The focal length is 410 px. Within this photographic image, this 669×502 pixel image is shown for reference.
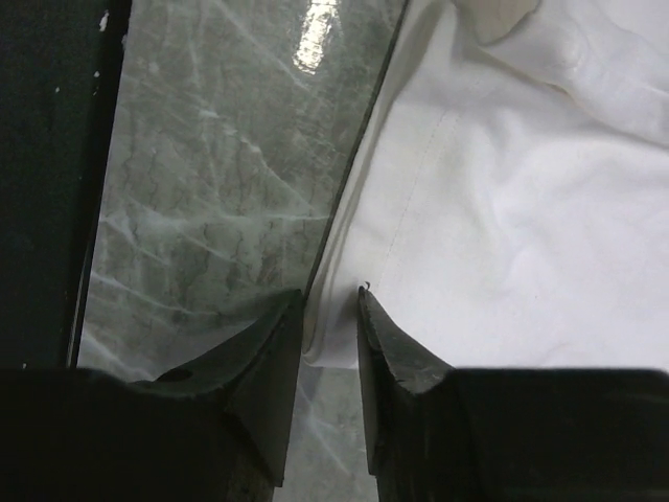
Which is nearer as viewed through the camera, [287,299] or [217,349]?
[217,349]

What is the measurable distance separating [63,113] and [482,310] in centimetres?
16.1

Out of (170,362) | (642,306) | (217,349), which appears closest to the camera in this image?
(217,349)

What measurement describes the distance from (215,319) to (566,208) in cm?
14.7

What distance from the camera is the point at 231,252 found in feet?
0.451

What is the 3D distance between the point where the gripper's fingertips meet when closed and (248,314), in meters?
0.029

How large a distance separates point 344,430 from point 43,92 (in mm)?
164

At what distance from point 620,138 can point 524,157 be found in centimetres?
4.5

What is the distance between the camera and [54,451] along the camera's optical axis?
30 mm

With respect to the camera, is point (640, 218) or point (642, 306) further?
point (642, 306)

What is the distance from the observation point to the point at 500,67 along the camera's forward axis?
0.401 ft

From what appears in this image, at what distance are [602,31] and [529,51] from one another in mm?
29

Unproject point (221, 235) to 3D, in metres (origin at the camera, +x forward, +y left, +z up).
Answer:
(0.134, 0.040, 0.004)

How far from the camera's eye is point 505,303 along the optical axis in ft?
0.583

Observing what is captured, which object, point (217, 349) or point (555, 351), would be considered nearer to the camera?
point (217, 349)

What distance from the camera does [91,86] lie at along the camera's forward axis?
0.355 ft

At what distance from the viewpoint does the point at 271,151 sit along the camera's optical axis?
130mm

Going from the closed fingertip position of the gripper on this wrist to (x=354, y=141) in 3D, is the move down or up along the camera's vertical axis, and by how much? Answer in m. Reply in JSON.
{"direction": "up", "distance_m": 0.054}

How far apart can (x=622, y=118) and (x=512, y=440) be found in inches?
6.07

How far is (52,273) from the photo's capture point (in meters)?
0.121

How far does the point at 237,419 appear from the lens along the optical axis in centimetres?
6.4

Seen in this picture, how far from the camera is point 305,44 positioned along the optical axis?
0.402ft

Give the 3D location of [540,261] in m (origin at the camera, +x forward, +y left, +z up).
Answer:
(0.178, -0.086, -0.006)

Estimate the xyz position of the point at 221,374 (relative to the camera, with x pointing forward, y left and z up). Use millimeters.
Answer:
(75, 22, -23)

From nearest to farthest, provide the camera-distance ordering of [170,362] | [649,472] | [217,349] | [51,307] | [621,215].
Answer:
[649,472] → [217,349] → [51,307] → [170,362] → [621,215]

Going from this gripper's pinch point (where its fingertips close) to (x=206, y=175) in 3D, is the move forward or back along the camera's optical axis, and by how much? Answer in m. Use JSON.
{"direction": "back", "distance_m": 0.023}

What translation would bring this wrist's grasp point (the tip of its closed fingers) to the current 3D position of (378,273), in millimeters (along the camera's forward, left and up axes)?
(2, -19, 9)
